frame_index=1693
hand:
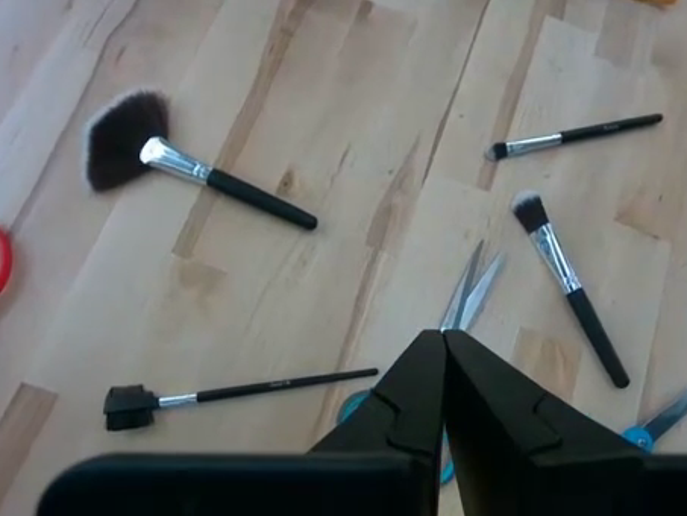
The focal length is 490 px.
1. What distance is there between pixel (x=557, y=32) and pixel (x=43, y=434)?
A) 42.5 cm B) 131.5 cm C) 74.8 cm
A)
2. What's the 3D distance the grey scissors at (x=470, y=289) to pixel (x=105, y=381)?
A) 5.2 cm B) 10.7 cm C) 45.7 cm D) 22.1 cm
D)
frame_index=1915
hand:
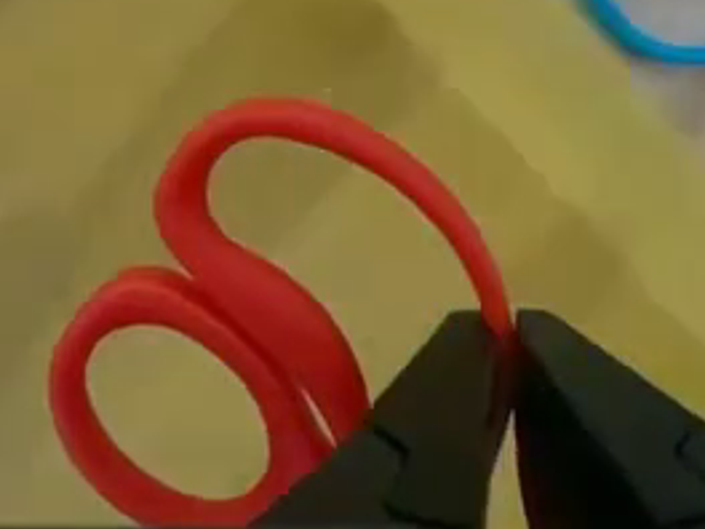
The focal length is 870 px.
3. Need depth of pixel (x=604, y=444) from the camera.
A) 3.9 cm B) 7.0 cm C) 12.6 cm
B)
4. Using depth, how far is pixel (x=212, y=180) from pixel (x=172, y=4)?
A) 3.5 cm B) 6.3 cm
A)
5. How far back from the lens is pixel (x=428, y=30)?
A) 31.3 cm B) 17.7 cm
B)
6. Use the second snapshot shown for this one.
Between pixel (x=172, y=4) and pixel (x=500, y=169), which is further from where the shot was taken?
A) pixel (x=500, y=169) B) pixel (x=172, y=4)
A)
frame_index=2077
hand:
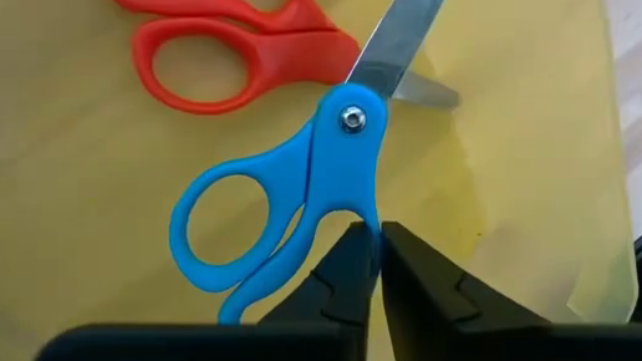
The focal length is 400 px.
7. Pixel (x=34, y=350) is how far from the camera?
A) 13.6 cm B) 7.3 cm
A)
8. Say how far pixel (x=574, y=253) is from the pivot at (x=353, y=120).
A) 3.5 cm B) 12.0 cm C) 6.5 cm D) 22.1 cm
D)
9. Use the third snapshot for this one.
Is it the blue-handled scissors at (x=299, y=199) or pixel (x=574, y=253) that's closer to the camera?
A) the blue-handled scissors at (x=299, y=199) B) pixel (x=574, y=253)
A)
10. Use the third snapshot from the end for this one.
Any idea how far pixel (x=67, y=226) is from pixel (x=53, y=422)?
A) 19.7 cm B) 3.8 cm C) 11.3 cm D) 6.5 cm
C)
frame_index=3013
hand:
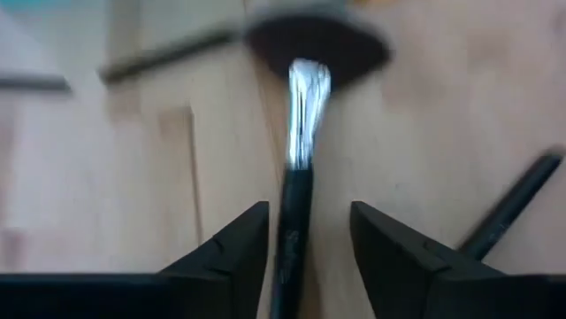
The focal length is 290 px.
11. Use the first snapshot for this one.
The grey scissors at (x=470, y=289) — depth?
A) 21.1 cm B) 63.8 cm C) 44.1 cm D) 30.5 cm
D)
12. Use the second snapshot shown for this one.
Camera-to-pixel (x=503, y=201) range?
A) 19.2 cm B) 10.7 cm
A)
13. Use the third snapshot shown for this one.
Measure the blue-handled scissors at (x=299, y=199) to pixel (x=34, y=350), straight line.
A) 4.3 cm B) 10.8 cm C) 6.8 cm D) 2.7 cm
B)
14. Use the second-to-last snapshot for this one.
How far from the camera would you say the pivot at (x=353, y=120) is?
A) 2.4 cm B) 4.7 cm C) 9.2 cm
C)
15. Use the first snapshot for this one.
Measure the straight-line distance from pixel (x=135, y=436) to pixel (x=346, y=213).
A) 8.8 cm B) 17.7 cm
B)
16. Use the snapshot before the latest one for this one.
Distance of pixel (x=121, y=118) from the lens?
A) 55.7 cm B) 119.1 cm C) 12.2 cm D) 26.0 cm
C)
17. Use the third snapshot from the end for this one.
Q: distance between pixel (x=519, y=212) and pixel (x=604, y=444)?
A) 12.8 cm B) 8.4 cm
A)
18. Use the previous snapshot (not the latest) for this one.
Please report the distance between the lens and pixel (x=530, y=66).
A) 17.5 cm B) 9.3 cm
A)
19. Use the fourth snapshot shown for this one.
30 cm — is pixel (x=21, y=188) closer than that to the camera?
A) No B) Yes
B)
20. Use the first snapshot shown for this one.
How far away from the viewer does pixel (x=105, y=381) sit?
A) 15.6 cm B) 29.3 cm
B)
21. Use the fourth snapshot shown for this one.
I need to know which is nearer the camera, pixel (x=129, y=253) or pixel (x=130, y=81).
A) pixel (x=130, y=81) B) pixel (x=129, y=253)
B)
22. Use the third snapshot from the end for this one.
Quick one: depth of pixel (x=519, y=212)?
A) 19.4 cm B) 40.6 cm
A)
